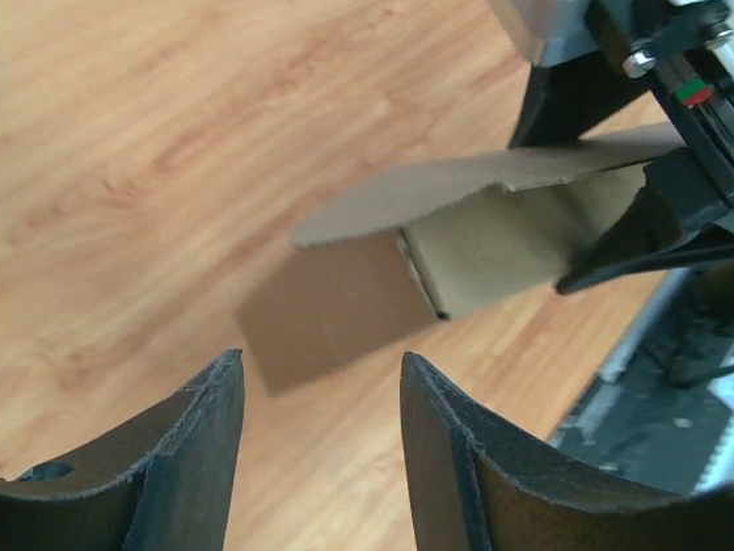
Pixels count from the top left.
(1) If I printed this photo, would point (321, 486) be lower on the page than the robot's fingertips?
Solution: Yes.
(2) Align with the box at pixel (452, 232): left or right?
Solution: The answer is right.
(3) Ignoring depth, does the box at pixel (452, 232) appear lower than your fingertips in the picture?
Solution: No.
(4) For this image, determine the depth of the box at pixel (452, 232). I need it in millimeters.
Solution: 217 millimetres.
